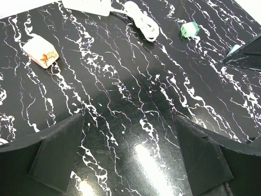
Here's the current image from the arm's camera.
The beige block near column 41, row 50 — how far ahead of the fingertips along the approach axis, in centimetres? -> 27.6 centimetres.
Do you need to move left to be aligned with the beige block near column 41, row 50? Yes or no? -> Yes.
